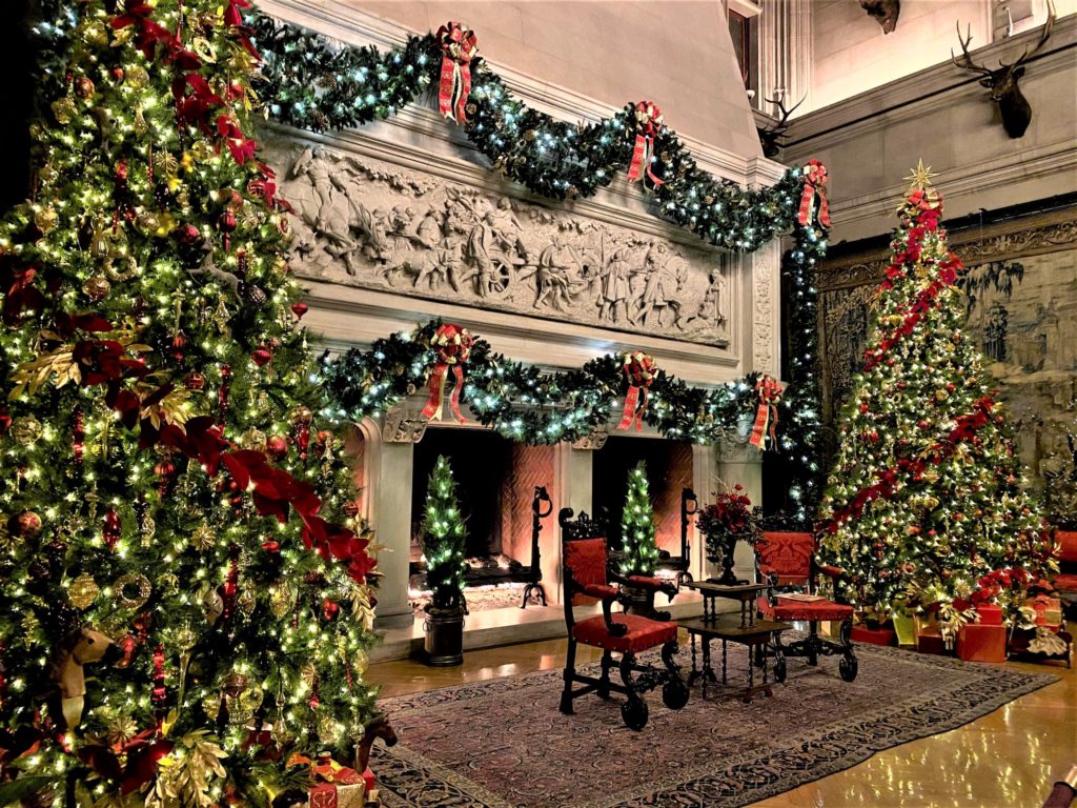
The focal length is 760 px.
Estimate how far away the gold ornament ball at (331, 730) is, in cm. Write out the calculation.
Edge pixels: (330, 710), (330, 745)
Physical size ≈ 13.6 cm
Size in pixels = 745 - 710 = 35 px
Distance from the camera = focal length * physical size / size in pixels = 760 * 13.6 / 35 = 295.3 cm
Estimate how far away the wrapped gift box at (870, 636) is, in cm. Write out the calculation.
Edge pixels: (851, 633), (894, 638)
Physical size ≈ 39.8 cm
Size in pixels = sqrt((894 - 851)^2 + (638 - 633)^2) = 43 px
Distance from the camera = focal length * physical size / size in pixels = 760 * 39.8 / 43 = 703.4 cm
